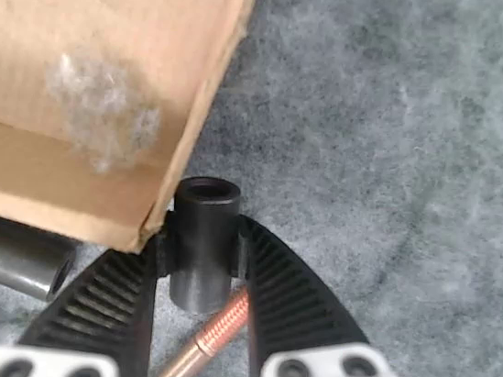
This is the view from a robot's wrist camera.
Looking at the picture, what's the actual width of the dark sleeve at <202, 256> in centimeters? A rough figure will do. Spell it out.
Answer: Two centimetres.
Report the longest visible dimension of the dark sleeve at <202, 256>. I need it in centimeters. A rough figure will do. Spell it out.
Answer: Four centimetres.
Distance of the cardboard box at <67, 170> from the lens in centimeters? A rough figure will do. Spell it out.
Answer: Ten centimetres.
